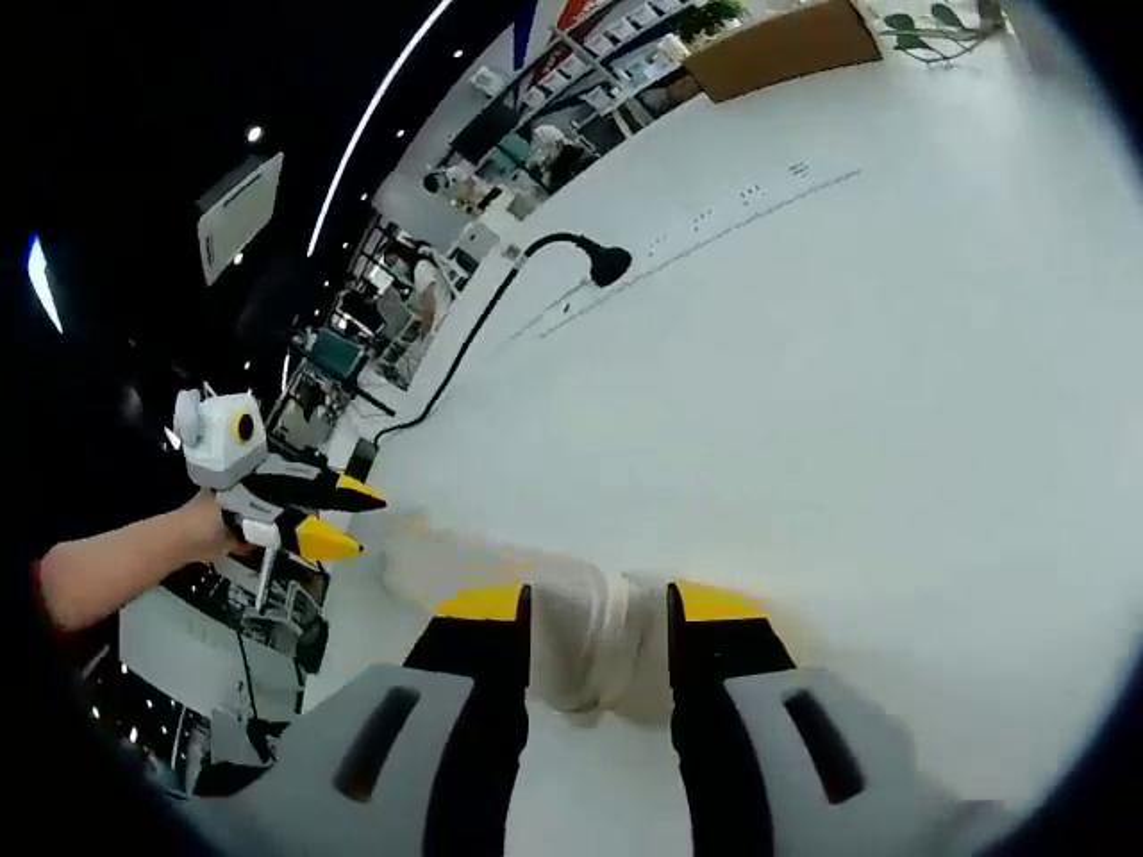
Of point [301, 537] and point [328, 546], point [328, 546] is lower.
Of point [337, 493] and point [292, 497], point [292, 497] is higher.
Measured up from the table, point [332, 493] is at 8.3 centimetres.
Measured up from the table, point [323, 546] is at 8.1 centimetres.
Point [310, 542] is 9.2 centimetres above the table.
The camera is 12.2 centimetres above the table.
